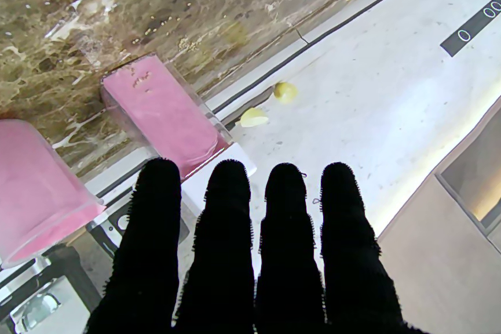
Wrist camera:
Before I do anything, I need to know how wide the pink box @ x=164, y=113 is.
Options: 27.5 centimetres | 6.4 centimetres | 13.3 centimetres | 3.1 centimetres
6.4 centimetres
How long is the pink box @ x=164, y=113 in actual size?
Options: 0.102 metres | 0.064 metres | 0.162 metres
0.102 metres
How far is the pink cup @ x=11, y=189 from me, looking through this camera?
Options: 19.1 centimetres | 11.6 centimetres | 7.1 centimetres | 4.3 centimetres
19.1 centimetres
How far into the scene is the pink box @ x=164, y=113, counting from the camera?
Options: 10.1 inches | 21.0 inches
10.1 inches
